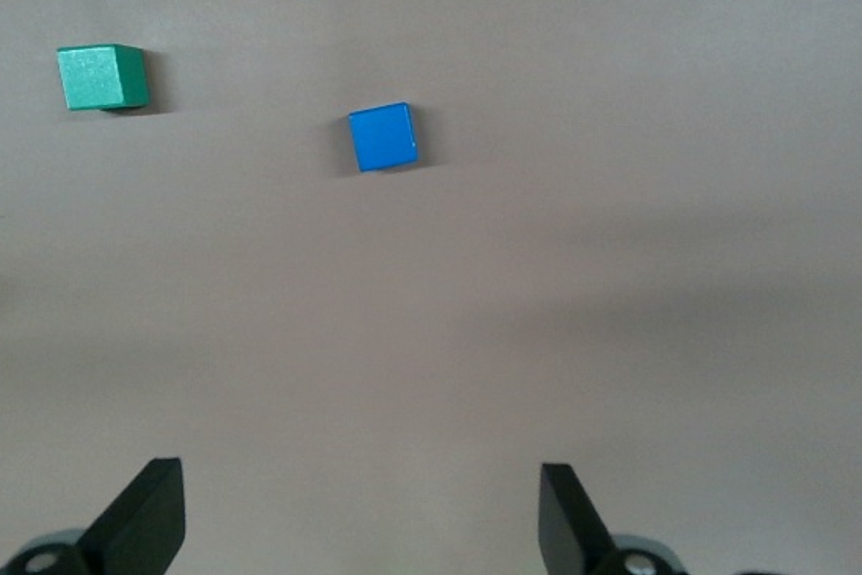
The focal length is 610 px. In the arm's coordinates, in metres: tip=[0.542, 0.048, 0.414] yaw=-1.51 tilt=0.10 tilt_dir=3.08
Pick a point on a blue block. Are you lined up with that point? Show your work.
Blue block: pixel (381, 129)
Where the gripper would land: (398, 221)
Error right in the image ≈ -0.011 m
Error up in the image ≈ 0.087 m
Image right, in the arm's axes = (cos(yaw), sin(yaw)) = (cos(-1.51), sin(-1.51)) = (0.061, -0.998)
Image up, in the arm's axes = (-sin(yaw), cos(yaw)) = (0.998, 0.061)
Move = error right × image right + error up × image up = -0.011 × (0.061, -0.998) + 0.087 × (0.998, 0.061) = (0.086, 0.016) m
Goal = tip + move = (0.542, 0.048) + (0.086, 0.016) = (0.628, 0.064) m
Distance to move = √(0.086² + 0.016²) = 0.087 m
Lined up (within 0.02 m)? 0.087 ≥ 0.02, so no
